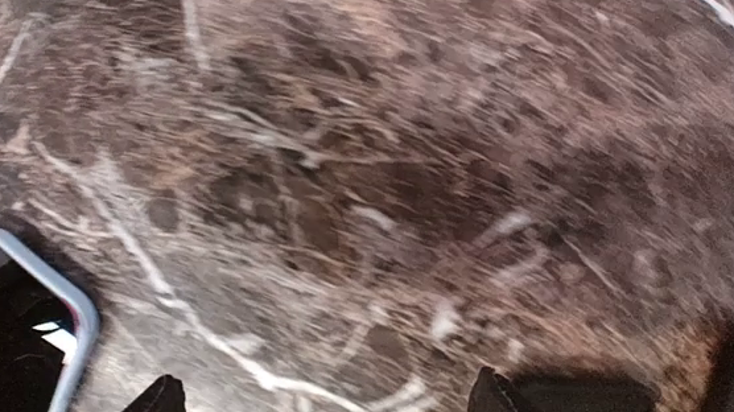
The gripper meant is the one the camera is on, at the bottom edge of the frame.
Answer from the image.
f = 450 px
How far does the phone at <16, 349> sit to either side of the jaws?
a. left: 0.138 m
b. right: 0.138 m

a. left: 0.138 m

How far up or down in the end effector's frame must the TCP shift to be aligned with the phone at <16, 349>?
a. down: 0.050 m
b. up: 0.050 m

a. down: 0.050 m

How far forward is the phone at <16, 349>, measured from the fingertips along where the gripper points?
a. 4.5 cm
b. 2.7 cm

a. 4.5 cm

